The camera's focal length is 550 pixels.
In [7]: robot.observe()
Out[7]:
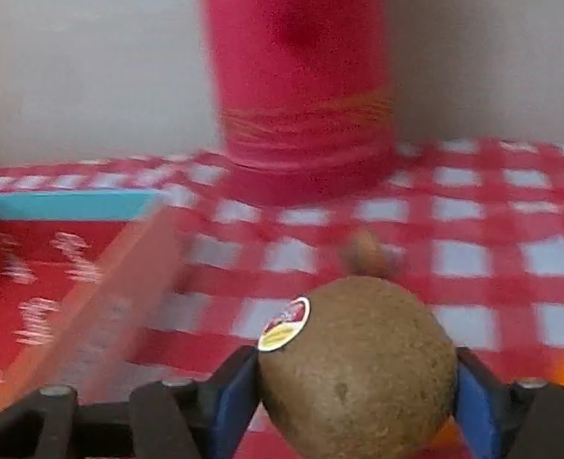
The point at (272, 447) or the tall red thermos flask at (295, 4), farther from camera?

tall red thermos flask at (295, 4)

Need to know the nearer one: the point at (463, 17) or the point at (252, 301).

point at (252, 301)

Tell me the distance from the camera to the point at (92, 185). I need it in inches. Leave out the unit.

21.0

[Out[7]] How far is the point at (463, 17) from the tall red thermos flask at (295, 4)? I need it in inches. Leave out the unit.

8.0

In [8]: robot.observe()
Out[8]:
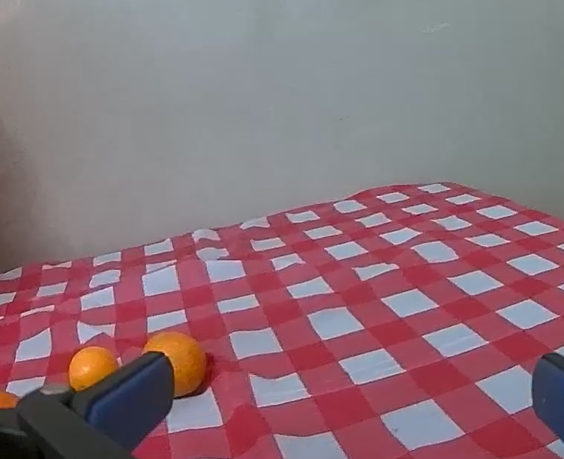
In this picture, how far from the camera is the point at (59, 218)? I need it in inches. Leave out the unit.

23.2

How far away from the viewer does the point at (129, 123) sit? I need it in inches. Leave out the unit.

23.1

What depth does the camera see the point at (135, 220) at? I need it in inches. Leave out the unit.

24.2

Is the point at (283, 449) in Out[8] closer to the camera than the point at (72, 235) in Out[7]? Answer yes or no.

yes

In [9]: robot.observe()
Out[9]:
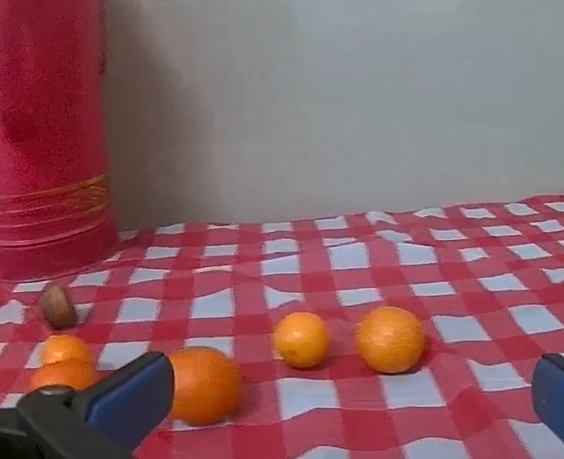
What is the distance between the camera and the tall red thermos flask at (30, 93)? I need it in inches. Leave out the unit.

16.6

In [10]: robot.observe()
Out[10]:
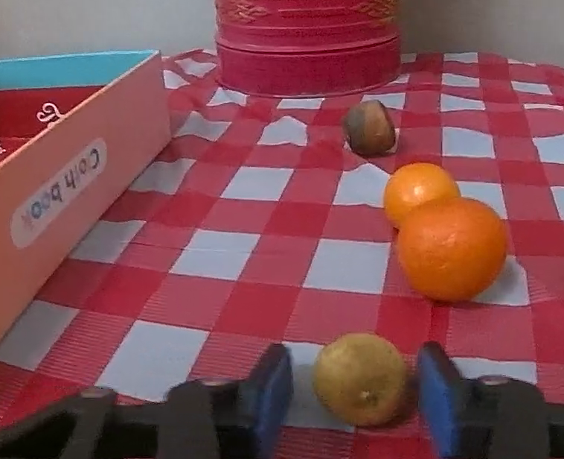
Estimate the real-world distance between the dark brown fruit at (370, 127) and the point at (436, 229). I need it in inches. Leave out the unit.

4.7

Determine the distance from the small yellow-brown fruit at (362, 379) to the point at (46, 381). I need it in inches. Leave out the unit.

4.3

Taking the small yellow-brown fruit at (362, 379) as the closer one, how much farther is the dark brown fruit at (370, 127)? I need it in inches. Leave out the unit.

5.8

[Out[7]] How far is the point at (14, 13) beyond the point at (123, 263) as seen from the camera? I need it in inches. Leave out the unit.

11.6

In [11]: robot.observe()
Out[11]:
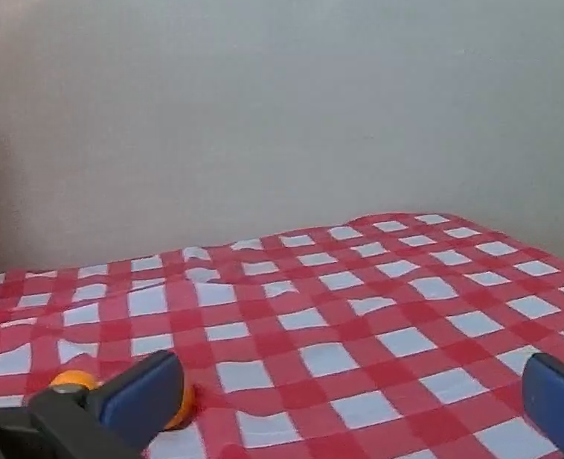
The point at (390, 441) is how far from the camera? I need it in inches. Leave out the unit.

10.5

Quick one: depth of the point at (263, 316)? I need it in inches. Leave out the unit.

16.7

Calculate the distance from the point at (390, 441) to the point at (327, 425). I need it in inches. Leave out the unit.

1.5

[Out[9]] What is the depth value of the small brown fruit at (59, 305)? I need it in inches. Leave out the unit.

14.5

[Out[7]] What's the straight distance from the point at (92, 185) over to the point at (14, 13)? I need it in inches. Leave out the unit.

10.2

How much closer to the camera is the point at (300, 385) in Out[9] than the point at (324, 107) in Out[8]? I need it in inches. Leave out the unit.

13.6

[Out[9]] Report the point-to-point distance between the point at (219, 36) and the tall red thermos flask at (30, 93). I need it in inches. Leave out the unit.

8.7

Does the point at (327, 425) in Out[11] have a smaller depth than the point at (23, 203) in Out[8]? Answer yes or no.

yes

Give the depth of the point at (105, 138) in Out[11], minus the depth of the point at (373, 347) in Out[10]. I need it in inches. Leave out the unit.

16.5

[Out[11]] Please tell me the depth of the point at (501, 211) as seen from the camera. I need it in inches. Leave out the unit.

28.2

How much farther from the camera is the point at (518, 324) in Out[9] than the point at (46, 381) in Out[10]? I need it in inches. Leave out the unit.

6.6

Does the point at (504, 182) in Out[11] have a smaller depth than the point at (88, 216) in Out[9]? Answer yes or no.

no

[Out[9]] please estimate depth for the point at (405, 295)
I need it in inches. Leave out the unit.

15.7

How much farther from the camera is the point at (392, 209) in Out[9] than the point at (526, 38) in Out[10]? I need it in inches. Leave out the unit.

6.3

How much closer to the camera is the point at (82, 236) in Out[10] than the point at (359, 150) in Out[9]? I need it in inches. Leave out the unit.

14.1

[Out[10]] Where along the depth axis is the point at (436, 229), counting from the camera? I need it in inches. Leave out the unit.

7.1

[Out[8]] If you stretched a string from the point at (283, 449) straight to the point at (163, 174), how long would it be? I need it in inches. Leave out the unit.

16.6

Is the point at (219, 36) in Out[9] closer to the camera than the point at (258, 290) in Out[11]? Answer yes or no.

no

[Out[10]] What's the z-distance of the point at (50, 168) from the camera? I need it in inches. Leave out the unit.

8.6

